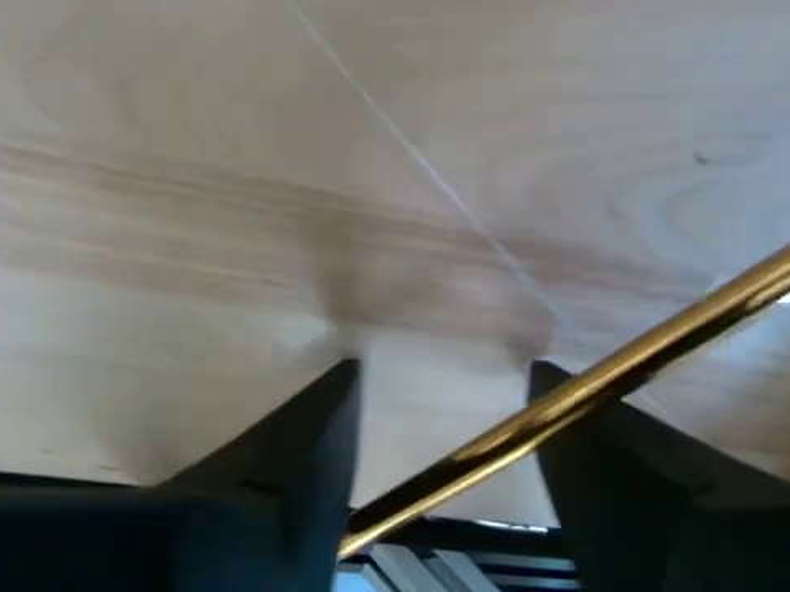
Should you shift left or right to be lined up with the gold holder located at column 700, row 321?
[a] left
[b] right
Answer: [b]
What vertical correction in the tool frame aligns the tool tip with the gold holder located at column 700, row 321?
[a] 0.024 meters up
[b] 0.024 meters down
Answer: [a]
